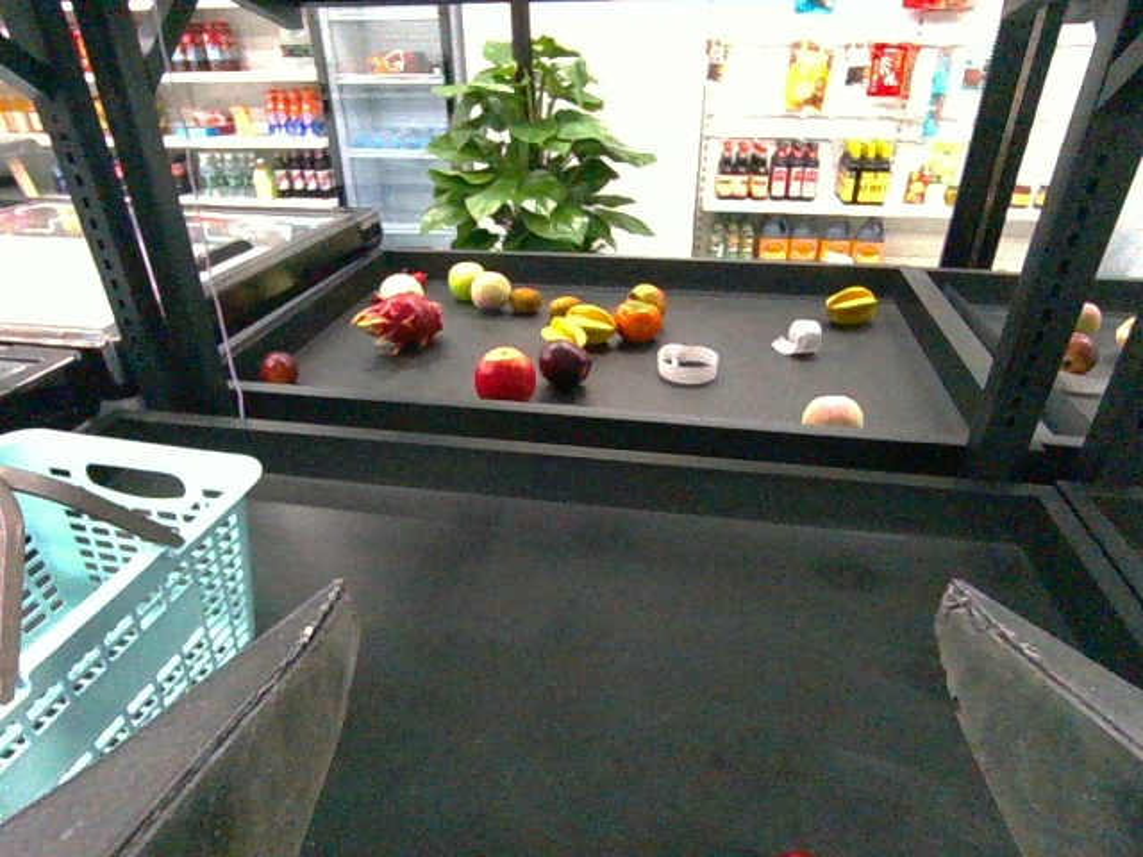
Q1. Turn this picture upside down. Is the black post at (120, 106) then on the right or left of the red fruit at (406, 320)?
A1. right

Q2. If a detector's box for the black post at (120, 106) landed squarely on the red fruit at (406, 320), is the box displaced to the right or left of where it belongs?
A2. right

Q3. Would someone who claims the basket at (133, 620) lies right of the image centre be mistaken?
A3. yes

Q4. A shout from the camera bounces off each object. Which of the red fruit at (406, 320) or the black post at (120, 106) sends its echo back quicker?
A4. the black post

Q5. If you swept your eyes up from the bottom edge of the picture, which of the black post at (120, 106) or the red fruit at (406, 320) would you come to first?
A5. the red fruit

